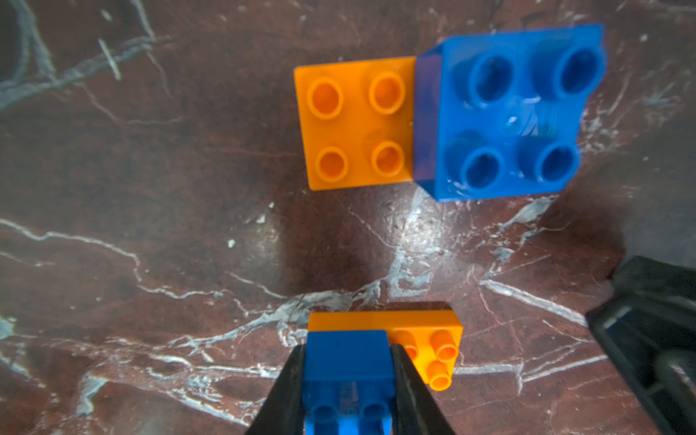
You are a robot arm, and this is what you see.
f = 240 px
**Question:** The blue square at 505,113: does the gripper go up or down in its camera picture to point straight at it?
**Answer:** Up

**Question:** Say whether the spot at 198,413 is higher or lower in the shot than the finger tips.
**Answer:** Lower

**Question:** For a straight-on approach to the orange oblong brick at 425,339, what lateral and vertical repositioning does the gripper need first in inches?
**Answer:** Right: 1.2 inches, up: 0.1 inches

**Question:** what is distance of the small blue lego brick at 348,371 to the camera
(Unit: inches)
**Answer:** 3.2 inches

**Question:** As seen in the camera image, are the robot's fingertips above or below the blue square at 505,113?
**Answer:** Below

